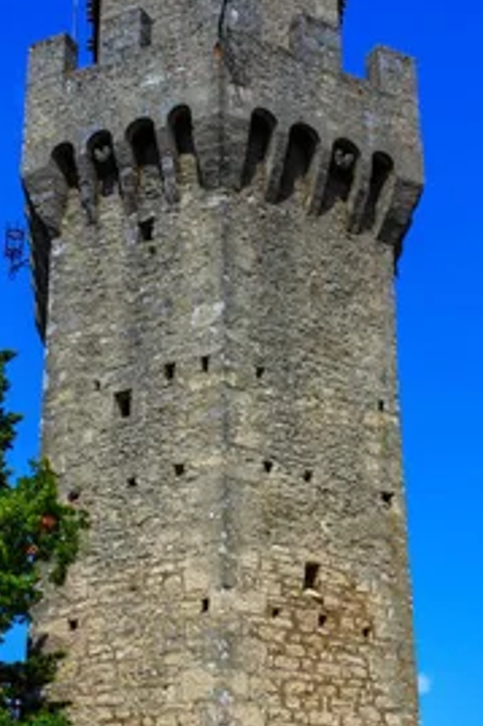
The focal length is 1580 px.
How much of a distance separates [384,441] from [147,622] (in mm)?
4110

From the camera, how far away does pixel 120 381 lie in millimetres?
19870

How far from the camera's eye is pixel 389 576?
19656 mm

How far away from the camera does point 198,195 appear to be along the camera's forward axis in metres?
20.4

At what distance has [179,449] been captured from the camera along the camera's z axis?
19.0 meters

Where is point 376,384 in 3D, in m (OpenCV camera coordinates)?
(1.76, 0.28, 20.66)

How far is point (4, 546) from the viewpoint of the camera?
16579 millimetres

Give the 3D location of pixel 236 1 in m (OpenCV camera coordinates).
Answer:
(-0.07, -4.90, 21.22)

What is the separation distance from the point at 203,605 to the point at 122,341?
383 cm

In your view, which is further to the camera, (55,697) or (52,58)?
(52,58)

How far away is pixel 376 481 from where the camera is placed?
20036 mm

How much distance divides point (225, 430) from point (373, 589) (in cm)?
272

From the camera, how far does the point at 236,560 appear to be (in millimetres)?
18221

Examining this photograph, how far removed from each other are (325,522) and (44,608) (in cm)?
355

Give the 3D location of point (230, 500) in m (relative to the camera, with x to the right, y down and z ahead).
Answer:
(-0.13, 1.60, 18.46)

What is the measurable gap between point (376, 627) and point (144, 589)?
290 cm

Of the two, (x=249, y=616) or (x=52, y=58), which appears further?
(x=52, y=58)

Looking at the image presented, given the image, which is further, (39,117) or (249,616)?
(39,117)

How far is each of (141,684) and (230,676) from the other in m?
1.09

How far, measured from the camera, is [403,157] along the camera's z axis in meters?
22.1

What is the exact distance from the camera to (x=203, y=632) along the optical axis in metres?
17.9
